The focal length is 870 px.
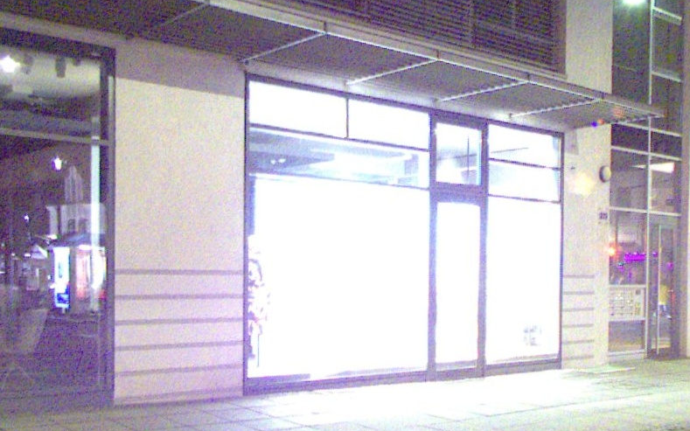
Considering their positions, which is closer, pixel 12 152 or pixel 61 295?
pixel 61 295

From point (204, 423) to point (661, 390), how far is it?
6.28m

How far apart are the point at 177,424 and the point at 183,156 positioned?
2.87m

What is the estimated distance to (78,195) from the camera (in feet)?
37.4

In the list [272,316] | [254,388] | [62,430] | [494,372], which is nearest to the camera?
[62,430]

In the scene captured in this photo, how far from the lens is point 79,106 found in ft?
37.7

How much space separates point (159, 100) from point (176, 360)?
2.61 metres

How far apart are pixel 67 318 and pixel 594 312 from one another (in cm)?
834

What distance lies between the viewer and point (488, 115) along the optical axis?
12499 mm

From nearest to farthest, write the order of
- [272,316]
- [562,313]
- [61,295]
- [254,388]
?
[254,388]
[272,316]
[61,295]
[562,313]

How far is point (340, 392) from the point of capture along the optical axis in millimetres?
9915

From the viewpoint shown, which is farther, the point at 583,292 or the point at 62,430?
the point at 583,292

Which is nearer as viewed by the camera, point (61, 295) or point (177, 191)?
point (177, 191)

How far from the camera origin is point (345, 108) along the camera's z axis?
35.3 ft

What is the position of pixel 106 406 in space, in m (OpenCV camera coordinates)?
(-2.33, 1.79, 8.22)

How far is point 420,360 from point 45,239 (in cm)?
542

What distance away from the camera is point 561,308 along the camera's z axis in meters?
13.6

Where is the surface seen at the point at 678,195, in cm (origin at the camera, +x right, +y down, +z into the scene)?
(611, -33, 1655)

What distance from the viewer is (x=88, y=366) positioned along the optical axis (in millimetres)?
9589

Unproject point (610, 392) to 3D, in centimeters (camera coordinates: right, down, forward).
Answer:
(325, 210, 1074)

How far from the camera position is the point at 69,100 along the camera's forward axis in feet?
37.1

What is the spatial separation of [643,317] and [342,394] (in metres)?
7.84

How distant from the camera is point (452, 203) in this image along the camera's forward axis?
13.2 metres
